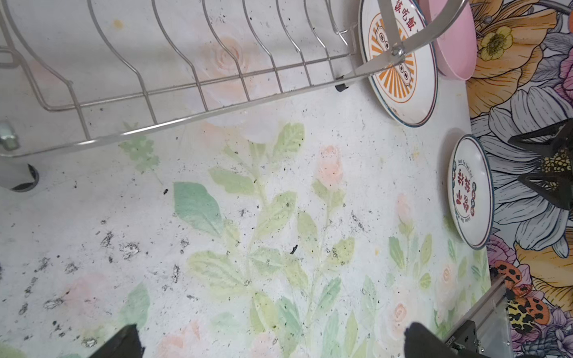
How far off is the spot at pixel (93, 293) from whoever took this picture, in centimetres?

17 cm.

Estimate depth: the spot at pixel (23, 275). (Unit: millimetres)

147 mm.

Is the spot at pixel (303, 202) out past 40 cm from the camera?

No.

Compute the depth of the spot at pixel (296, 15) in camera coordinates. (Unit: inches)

12 in.

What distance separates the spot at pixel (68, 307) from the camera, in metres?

0.16 m.

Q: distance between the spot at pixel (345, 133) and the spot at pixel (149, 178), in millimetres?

230 mm.

